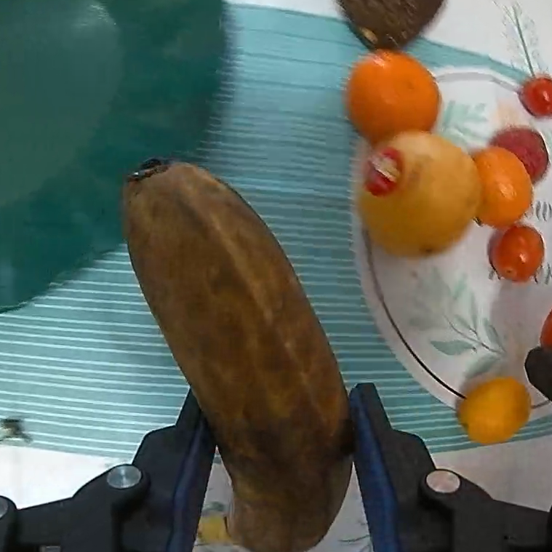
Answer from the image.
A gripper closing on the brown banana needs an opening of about 0.03 metres.
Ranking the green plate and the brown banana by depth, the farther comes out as the green plate.
